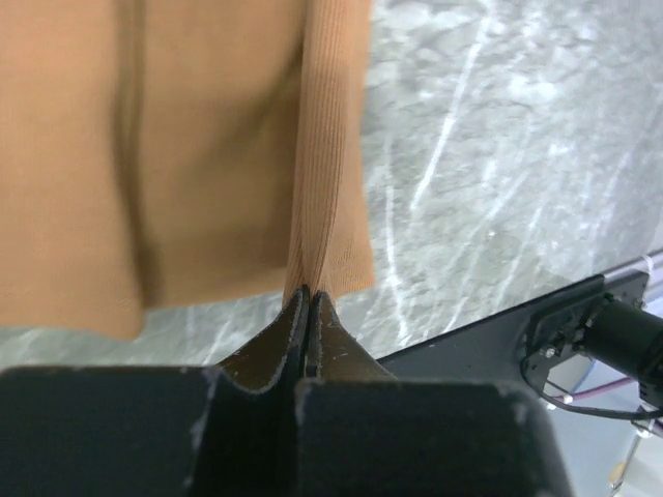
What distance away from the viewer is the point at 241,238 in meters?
0.194

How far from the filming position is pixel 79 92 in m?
0.137

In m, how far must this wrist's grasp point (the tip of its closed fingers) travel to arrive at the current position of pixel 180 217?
0.073

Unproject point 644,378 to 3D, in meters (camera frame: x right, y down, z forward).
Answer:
(0.273, 0.110, 0.347)

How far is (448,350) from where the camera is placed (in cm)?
31.4

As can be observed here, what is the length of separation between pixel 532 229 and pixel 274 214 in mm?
224

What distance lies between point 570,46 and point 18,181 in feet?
1.047

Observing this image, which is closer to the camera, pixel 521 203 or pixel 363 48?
pixel 363 48

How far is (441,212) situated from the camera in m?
0.261

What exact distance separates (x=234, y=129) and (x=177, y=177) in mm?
32

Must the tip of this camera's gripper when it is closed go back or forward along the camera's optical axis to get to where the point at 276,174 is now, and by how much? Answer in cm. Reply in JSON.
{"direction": "forward", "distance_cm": 4.2}

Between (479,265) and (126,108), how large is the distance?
0.812 ft

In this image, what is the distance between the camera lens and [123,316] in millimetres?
158

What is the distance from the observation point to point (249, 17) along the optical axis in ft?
0.533

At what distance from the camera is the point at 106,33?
0.137m

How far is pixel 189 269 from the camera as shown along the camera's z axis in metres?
0.187

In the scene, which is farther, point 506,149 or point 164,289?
point 506,149

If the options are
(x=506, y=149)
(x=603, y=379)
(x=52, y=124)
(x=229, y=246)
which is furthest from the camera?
(x=603, y=379)

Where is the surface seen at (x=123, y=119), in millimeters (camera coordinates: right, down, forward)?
(-77, -49, 150)

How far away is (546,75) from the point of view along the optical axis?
267 millimetres

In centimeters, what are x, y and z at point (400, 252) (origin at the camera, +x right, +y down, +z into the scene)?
(4.4, 0.1, 25.4)

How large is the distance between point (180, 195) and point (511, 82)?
0.211 m

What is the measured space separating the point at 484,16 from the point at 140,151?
197 millimetres

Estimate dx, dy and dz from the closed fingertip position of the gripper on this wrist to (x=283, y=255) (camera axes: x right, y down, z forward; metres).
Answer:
(-0.018, -0.016, 0.056)

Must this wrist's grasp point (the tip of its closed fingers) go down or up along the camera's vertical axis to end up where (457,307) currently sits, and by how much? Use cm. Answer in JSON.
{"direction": "down", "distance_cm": 2.4}

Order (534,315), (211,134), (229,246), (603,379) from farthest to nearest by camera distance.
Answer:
(603,379), (534,315), (229,246), (211,134)
